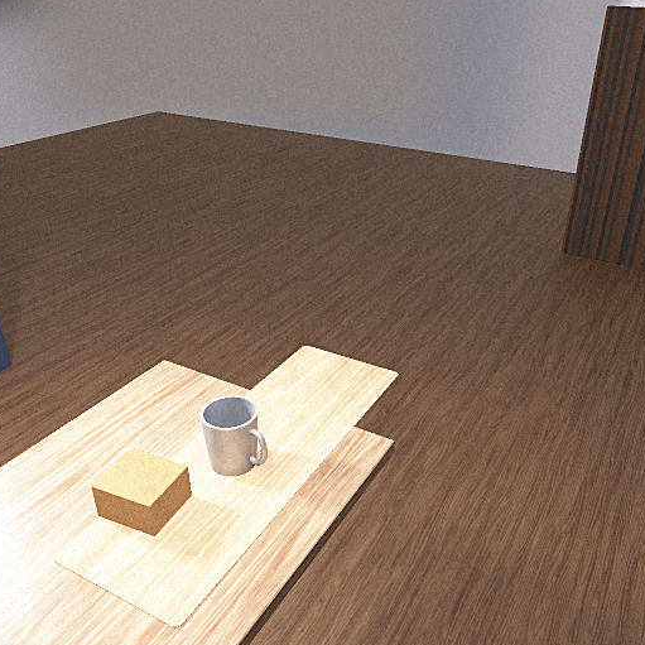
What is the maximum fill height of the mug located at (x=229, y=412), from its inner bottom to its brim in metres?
Roughly 0.09 m.
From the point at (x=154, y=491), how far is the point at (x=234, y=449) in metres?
Roughly 0.13 m.
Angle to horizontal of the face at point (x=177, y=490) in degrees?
Roughly 90 deg.
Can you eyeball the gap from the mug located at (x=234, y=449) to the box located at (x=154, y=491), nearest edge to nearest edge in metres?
Roughly 0.05 m.
